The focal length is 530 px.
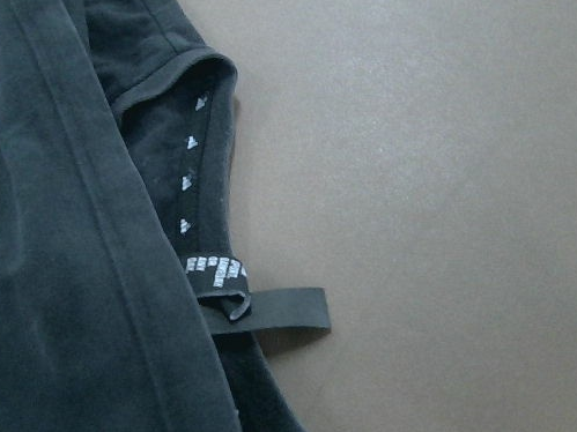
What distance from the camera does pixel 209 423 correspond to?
15.9 centimetres

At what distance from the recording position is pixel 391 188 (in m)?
0.21

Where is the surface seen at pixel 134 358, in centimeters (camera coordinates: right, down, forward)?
(-5.0, 4.6, 17.0)

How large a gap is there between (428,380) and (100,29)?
0.750 ft

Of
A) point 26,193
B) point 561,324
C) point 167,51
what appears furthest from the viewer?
point 167,51

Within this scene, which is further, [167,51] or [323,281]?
[167,51]

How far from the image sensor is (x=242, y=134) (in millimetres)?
236

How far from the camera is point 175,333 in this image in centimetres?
16.9

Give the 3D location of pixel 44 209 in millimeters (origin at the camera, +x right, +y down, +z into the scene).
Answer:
(-93, -2, 199)

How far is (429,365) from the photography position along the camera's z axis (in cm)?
18.2

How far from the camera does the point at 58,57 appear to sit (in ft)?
0.76

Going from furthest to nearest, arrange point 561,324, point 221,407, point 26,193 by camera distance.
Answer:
point 26,193 → point 561,324 → point 221,407

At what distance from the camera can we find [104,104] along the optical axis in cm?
22.0

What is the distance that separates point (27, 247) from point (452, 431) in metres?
0.16

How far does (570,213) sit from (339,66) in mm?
113

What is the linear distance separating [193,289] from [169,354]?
0.03m

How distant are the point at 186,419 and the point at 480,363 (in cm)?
9.8

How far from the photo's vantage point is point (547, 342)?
18.0 centimetres

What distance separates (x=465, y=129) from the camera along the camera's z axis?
0.22 m

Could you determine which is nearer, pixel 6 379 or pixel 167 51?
pixel 6 379

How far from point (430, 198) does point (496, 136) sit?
3.8 cm

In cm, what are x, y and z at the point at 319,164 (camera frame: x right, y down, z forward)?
(1.3, -2.1, 22.3)

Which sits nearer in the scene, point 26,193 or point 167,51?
point 26,193
